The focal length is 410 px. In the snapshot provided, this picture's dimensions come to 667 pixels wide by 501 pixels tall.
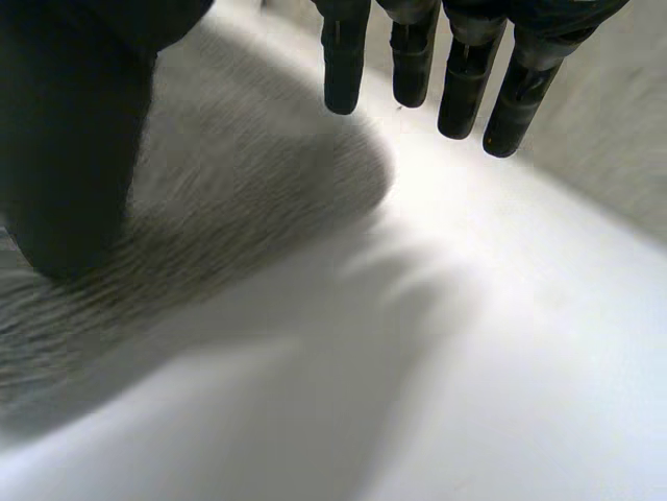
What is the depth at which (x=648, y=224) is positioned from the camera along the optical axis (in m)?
0.499

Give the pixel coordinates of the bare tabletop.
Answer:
(501, 346)

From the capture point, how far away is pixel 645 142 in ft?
1.604

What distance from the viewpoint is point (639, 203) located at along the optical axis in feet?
1.654

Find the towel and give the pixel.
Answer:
(239,179)

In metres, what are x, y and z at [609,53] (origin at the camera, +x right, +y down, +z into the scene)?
(0.339, -0.235, 0.494)

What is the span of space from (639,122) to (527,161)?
12.7 cm

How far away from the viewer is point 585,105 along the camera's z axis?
1.709 feet

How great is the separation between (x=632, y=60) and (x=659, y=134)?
93 mm

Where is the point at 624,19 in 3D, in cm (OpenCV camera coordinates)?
(34.7, -26.7, 47.8)

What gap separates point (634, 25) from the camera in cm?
47.4

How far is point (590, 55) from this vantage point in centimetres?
50.7

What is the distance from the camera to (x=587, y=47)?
507 millimetres

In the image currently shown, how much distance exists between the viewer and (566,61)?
1.719ft
